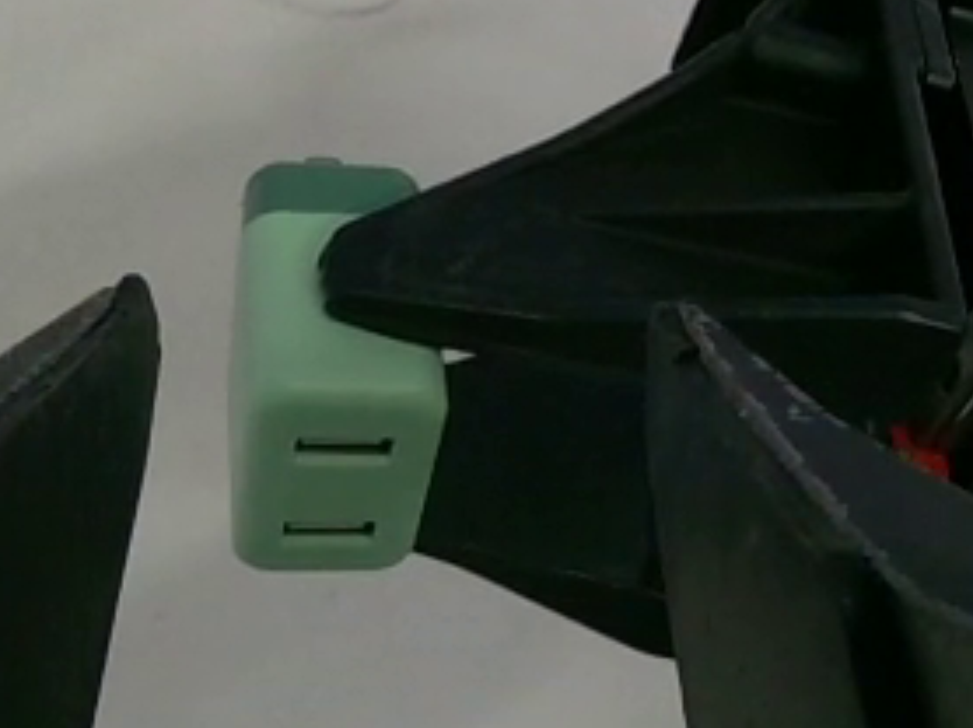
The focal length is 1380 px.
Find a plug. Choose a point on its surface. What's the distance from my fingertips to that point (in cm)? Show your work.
Where the fingertips would meet: at (398, 326), depth ≈ 14.9 cm
Plug: at (337, 418), depth ≈ 17.5 cm
Forward = object depth − fingertip depth = 17.5 − 14.9 = 2.6 cm
Right of the fingertips ≈ -0.9 cm
Down from the fingertips ≈ 1.5 cm
Straight-line distance = √(forward² + right² + down²) = √(2.6² + (-0.9)² + 1.5²) = 3.1 cm
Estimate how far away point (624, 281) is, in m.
0.184
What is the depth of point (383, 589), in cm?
43.5
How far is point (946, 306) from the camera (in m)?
0.171
